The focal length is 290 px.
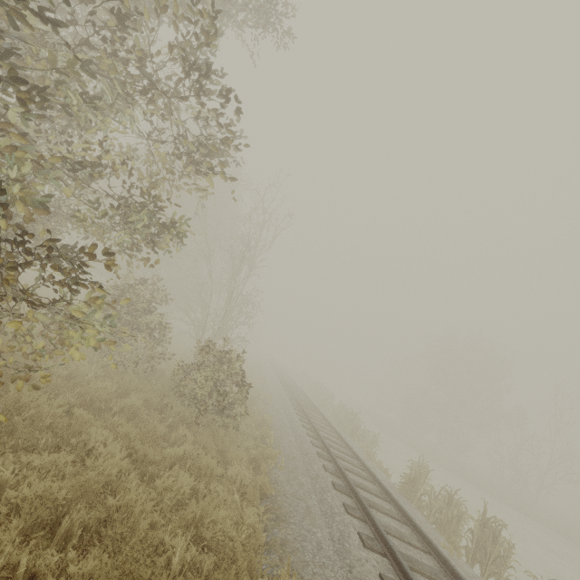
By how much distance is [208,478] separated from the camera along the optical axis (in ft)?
19.0

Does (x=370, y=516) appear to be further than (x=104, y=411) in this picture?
No

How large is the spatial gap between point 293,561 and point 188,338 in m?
20.2

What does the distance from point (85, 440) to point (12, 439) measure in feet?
3.32

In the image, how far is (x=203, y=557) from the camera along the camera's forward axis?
3.77 meters

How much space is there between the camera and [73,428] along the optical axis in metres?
4.80

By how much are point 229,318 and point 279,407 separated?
5.09 m

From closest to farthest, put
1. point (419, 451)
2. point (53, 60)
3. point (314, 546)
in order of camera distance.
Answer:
point (53, 60) → point (314, 546) → point (419, 451)

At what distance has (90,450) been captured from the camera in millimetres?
5039

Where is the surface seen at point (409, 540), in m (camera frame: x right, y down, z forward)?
(2.55, 5.37, 6.21)

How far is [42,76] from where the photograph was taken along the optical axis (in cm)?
432

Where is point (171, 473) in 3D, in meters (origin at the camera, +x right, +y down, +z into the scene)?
(-2.10, 3.25, 5.14)

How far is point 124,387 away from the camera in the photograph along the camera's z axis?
747 centimetres

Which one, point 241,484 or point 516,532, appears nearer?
point 241,484

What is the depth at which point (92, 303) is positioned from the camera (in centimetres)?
384

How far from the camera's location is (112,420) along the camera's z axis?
596 centimetres

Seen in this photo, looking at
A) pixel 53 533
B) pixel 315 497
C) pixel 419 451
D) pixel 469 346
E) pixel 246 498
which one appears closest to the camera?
pixel 53 533

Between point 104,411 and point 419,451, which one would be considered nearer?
point 104,411

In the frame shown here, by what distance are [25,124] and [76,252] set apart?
2360 mm

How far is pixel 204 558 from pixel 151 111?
6.42 metres

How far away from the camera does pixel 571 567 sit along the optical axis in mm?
16000

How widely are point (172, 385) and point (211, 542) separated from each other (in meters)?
6.10
